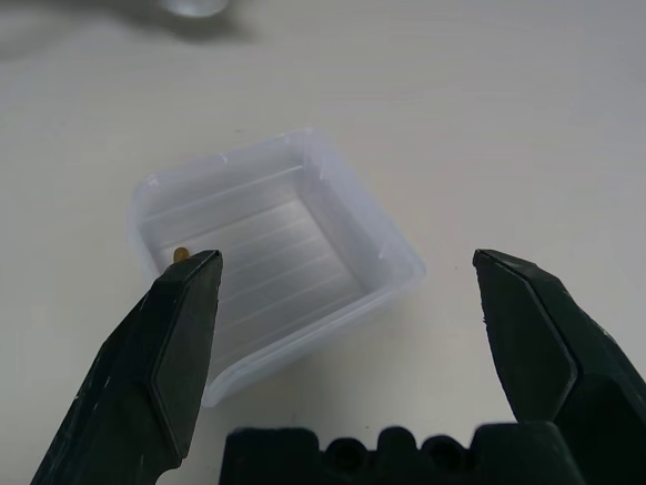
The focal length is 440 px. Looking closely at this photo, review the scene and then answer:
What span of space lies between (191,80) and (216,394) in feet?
0.846

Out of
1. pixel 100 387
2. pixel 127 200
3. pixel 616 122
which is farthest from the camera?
pixel 616 122

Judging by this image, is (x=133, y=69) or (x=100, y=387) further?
(x=133, y=69)

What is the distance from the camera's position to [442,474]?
2.29 inches

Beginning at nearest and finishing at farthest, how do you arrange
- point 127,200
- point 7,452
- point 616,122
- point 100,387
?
point 100,387 < point 7,452 < point 127,200 < point 616,122

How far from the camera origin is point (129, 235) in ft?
0.832

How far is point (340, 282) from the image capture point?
0.249 meters

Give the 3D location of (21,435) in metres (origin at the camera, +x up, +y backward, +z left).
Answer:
(-0.087, -0.192, 0.136)

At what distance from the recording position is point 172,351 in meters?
0.084

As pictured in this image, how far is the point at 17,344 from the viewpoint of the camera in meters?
0.215

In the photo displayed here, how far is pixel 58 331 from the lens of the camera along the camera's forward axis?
0.726ft

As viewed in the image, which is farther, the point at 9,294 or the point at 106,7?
the point at 106,7

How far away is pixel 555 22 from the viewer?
1.597 ft

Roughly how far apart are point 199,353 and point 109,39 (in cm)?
37.5

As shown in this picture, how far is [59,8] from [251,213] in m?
0.305

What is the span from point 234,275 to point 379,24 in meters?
0.324

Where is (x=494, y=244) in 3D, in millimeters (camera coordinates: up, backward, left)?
(-1, -286, -111)

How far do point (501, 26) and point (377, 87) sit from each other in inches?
7.71

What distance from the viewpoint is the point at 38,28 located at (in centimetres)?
37.2

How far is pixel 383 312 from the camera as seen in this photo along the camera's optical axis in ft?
0.799

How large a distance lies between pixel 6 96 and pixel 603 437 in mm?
403

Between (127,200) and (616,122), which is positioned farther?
(616,122)

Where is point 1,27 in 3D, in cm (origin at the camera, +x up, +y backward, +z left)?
(18.5, -36.5, 27.6)
